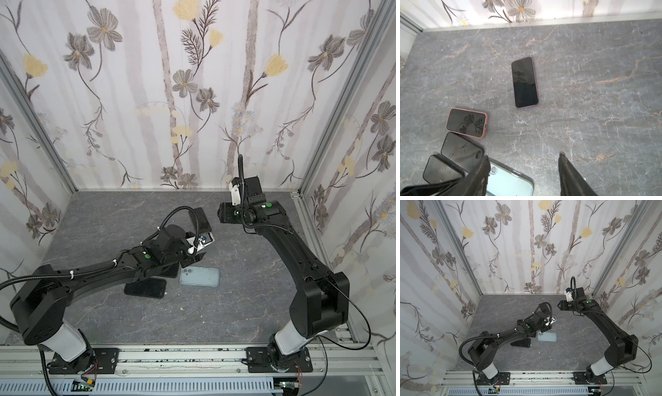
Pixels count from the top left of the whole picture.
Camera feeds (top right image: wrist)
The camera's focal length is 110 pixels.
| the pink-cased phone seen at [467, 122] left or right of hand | Left. |
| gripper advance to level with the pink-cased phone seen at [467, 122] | 23.7 cm. |
